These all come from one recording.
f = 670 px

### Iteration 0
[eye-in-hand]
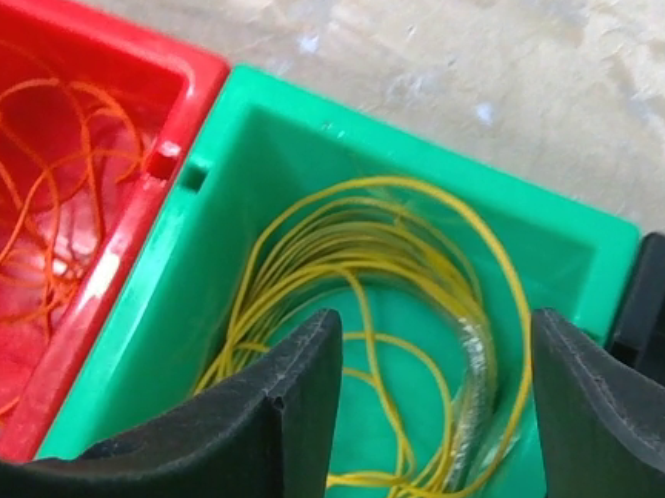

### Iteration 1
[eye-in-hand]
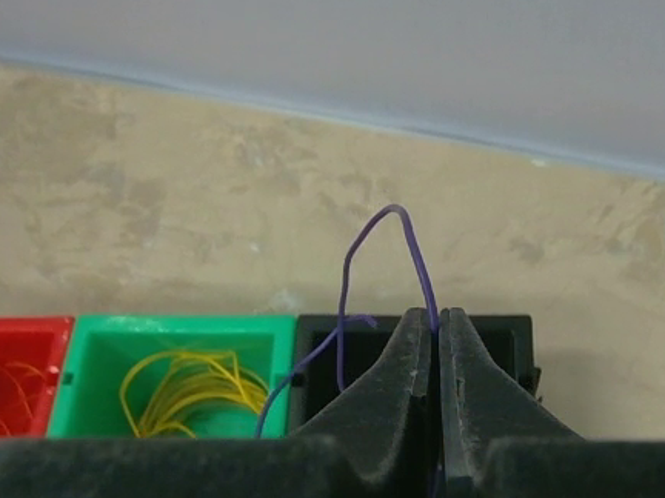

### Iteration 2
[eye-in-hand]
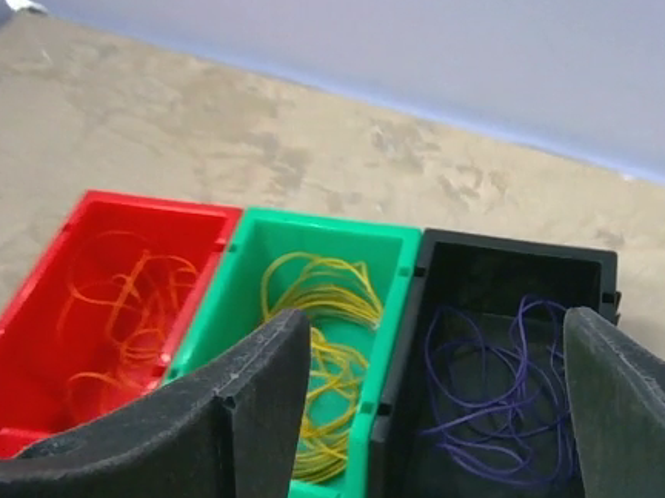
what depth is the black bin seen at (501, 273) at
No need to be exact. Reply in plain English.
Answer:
Its depth is about 16 inches.
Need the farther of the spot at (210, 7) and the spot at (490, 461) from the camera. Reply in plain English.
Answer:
It's the spot at (210, 7).
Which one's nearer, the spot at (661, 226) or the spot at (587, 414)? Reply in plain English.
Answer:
The spot at (587, 414) is closer.
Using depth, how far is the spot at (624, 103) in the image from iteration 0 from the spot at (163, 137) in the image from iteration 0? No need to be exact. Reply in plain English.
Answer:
They're about 7 inches apart.
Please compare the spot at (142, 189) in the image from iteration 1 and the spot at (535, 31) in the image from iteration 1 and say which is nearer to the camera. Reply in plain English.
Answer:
The spot at (535, 31) in the image from iteration 1.
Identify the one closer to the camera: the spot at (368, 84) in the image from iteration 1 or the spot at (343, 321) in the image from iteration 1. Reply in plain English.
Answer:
Closer: the spot at (343, 321) in the image from iteration 1
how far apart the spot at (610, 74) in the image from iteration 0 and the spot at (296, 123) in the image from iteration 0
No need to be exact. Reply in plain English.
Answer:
roughly 6 inches
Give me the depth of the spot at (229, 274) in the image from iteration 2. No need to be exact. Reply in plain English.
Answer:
Maybe 17 inches.
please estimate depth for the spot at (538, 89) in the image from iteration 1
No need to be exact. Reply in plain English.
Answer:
16 inches.
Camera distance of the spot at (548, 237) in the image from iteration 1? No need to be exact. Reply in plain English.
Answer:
Approximately 17 inches.
